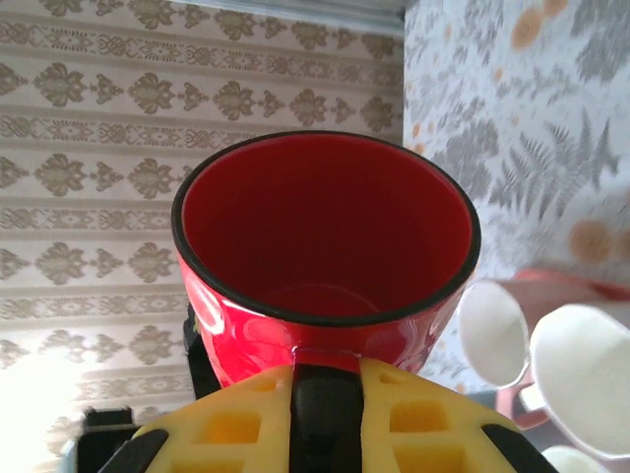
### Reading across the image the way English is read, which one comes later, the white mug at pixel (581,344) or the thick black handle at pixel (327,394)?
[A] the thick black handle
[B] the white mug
[B]

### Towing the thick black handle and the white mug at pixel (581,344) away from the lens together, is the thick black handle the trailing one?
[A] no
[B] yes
[B]

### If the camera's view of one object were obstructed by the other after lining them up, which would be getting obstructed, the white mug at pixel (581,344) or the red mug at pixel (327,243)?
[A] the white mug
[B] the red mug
[A]

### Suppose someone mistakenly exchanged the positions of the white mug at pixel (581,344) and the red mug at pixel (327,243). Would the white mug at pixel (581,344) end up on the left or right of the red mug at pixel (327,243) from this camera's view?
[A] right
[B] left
[B]

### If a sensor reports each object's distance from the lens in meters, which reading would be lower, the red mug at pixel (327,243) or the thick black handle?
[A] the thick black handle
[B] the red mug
[A]

